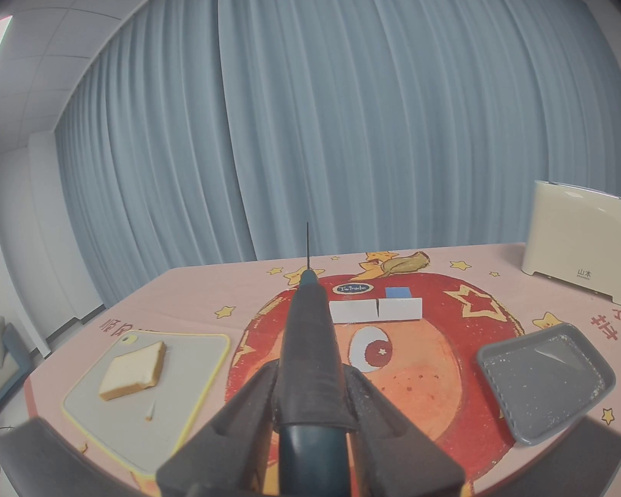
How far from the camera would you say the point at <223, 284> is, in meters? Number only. 0.424
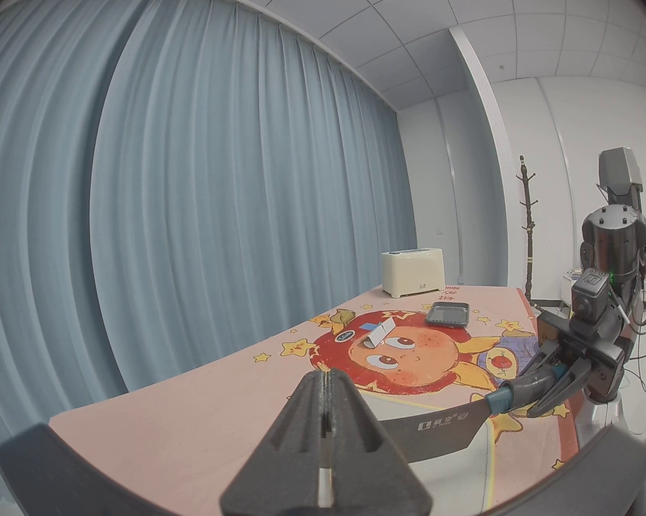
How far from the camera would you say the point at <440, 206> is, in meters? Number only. 2.605
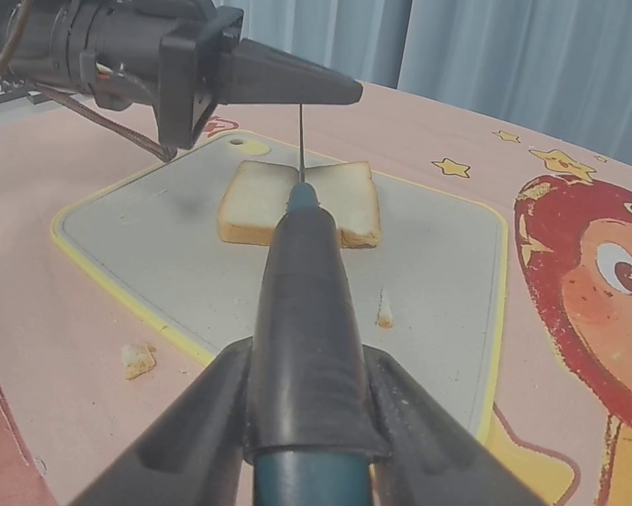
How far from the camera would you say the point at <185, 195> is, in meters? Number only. 0.224
